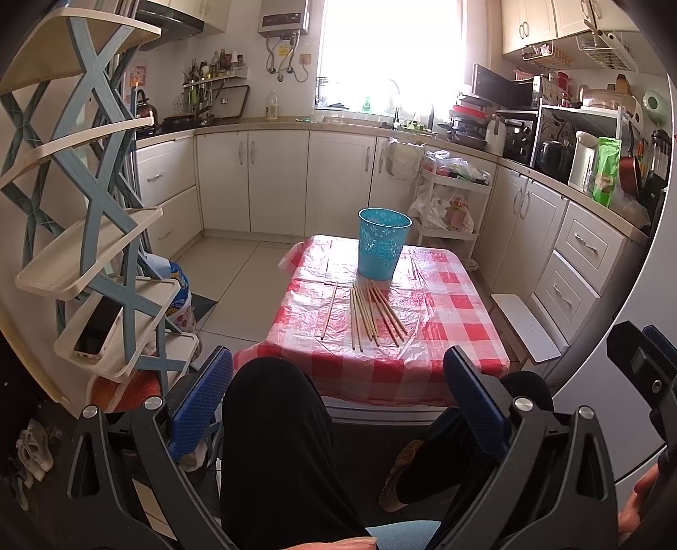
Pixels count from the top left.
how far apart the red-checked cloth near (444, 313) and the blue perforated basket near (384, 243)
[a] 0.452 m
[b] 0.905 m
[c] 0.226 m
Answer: c
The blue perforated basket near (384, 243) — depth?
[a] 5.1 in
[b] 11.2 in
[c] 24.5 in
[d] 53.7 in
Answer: c
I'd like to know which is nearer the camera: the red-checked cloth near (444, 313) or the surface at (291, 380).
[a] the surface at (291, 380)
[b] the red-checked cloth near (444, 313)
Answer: a
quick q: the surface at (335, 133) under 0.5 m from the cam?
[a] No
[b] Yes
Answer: a
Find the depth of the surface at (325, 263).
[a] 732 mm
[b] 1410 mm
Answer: a
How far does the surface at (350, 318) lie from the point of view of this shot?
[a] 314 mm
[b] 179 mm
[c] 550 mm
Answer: c
